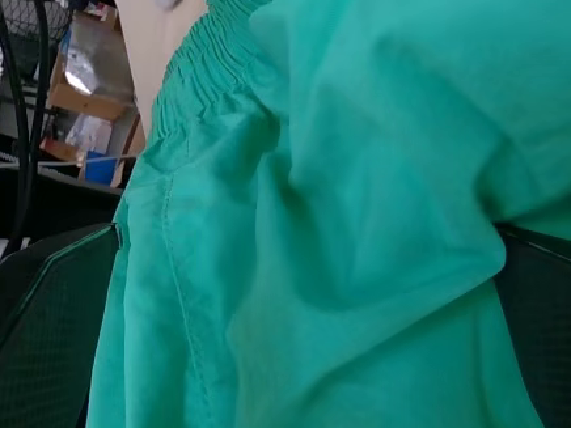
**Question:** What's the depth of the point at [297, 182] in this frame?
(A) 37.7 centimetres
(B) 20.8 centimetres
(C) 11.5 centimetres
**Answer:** C

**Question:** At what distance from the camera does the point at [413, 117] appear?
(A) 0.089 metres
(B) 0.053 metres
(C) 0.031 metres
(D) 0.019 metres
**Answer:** A

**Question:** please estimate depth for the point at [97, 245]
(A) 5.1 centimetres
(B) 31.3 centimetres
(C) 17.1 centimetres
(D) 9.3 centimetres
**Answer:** D

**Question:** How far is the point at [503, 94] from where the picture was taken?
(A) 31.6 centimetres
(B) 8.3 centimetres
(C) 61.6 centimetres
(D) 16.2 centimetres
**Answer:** B

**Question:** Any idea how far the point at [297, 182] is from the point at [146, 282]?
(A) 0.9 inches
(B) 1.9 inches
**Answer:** B

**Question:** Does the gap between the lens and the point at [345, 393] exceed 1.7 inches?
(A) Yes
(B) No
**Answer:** A

